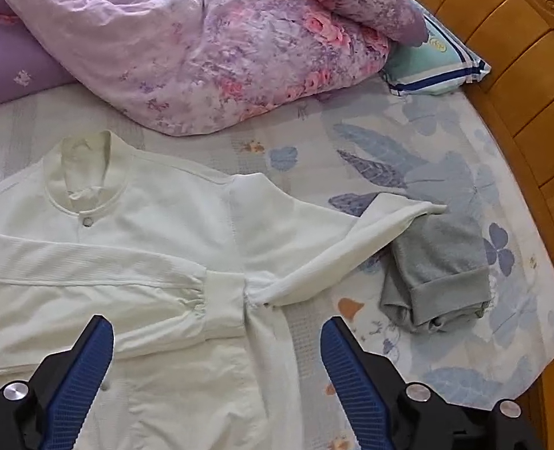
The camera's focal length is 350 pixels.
Please tell me whether the spot at pixel (217, 0) or the spot at pixel (374, 18) is farther from the camera.
=> spot at pixel (374, 18)
Which of these two is further from the camera: the spot at pixel (438, 294), the spot at pixel (51, 299)?
=> spot at pixel (438, 294)
Next, the distance between the spot at pixel (438, 294) and the spot at pixel (202, 407). (Unit: centimetres) Number only.
=> 44.7
